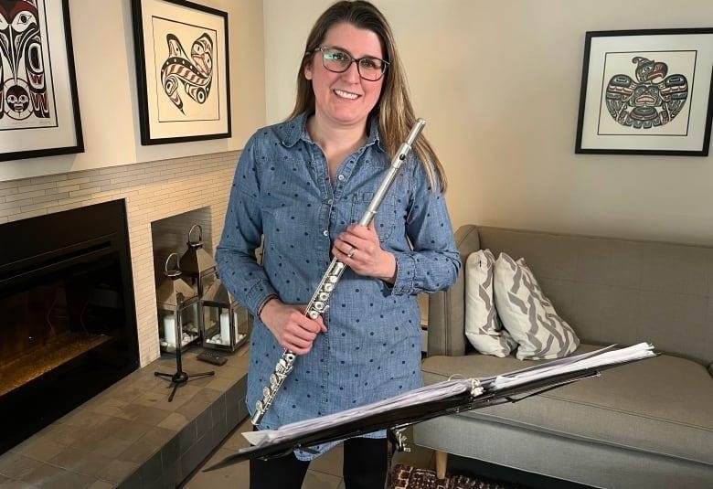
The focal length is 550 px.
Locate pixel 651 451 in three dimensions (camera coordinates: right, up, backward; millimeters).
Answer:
(952, -667, -1785)

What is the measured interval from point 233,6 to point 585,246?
2066 millimetres

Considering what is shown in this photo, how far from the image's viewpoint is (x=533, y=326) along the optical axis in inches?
84.8

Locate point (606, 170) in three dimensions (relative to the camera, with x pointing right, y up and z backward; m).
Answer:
(1.20, 0.35, -2.65)

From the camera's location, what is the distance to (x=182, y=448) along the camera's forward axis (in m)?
2.04

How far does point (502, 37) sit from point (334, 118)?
1924mm

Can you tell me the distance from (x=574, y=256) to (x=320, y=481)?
1.42m

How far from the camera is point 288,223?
3.64ft

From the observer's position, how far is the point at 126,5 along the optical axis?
2105 mm

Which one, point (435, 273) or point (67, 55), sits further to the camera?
point (67, 55)

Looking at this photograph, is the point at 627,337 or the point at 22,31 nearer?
the point at 22,31

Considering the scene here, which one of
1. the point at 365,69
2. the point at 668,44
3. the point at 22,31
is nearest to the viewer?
the point at 365,69

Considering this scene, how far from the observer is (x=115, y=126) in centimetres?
210

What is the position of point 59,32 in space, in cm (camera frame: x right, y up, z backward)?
(-96, 69, -179)

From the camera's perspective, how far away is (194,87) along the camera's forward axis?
2504 millimetres

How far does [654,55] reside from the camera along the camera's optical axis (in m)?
2.46

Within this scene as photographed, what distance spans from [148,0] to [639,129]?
219 cm

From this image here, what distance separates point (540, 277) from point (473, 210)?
602 mm

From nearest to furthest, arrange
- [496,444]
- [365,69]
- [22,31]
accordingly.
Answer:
1. [365,69]
2. [22,31]
3. [496,444]

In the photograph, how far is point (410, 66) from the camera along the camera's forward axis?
2883 mm

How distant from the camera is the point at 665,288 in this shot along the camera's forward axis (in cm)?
229

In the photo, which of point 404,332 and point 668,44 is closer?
point 404,332

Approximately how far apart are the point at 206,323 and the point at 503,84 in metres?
1.87
